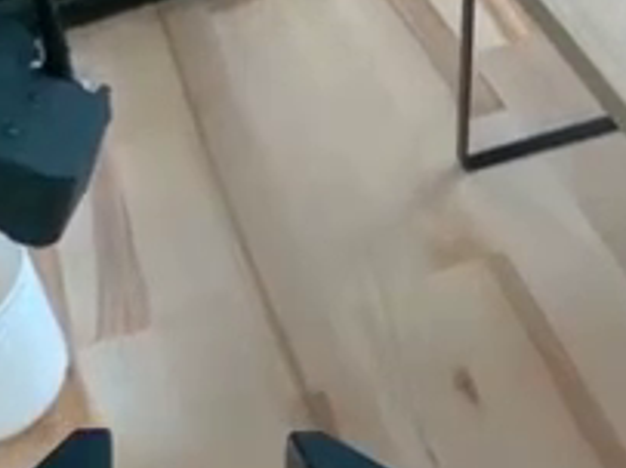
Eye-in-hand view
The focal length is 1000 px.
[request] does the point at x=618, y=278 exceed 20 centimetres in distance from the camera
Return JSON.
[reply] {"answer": true}
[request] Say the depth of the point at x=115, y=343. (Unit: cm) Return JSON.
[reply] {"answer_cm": 50.0}
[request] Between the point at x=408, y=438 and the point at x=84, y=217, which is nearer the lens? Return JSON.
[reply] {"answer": "point at x=408, y=438"}
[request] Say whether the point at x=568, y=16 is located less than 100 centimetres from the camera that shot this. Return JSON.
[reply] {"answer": true}
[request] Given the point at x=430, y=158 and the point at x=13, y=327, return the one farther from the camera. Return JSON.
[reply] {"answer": "point at x=430, y=158"}
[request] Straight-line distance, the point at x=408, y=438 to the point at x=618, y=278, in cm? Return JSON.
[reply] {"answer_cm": 13.1}
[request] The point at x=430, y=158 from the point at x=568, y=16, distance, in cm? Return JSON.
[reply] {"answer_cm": 17.3}
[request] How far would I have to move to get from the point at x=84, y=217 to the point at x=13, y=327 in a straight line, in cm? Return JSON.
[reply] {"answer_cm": 15.1}
